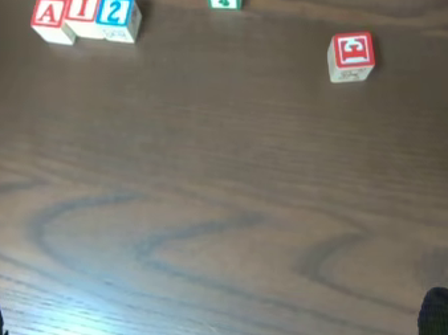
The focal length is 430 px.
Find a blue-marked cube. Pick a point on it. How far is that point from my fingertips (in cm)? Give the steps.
Where the fingertips would meet: at (203, 324), depth ≈ 9.5 cm
Blue-marked cube: at (118, 20), depth ≈ 37.3 cm
Forward = object depth − fingertip depth = 37.3 − 9.5 = 27.8 cm
Right of the fingertips ≈ -7.4 cm
Down from the fingertips ≈ -16.1 cm
Distance = √(forward² + right² + down²) = √(27.8² + (-7.4)² + (-16.1)²) = 33.0 cm
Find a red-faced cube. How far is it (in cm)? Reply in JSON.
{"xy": [47, 17], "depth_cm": 38.3}
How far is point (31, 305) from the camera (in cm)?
36.3
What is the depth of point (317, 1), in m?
0.388
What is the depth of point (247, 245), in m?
0.352
